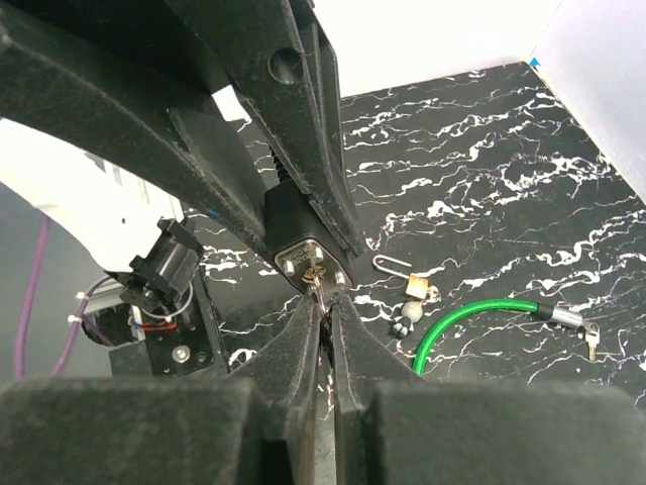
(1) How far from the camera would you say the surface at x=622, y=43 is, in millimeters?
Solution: 694 mm from the camera.
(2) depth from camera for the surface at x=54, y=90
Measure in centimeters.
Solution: The surface at x=54, y=90 sits about 9.1 cm away.
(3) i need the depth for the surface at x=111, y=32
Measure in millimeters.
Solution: It's roughly 105 mm from the lens.
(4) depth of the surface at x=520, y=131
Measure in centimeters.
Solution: I'd estimate 75.7 cm.
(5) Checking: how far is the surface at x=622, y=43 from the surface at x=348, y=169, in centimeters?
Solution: That's roughly 49.1 cm.
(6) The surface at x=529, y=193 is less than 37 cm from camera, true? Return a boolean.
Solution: false
